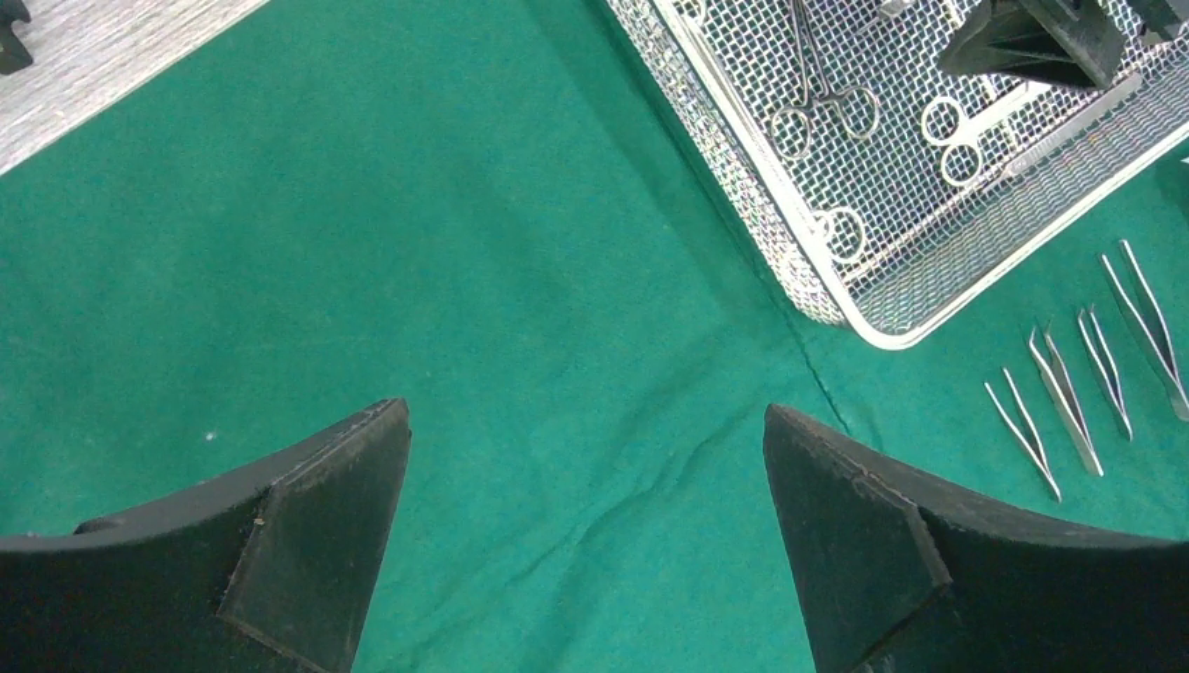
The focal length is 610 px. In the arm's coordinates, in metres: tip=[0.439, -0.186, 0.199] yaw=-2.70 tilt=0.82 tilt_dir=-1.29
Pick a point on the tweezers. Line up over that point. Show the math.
Tweezers: pixel (1025, 435)
Where the gripper would land: (534, 353)
Error right in the picture: about 0.313 m
Error up in the picture: about -0.057 m
Picture right, in the arm's axes = (cos(yaw), sin(yaw)) = (cos(-2.70), sin(-2.70)) = (-0.904, -0.427)
Picture up, in the arm's axes = (-sin(yaw), cos(yaw)) = (0.427, -0.904)
Move = error right * picture right + error up * picture up = 0.313 * (-0.904, -0.427) + (-0.057) * (0.427, -0.904) = (-0.307, -0.082) m
Target = tip + move = (0.439, -0.186) + (-0.307, -0.082) = (0.132, -0.268) m
Length of the move = sqrt((-0.307)^2 + (-0.082)^2) = 0.318 m
Lined up to begin with (within 0.02 m)? 0.318 >= 0.02, so no
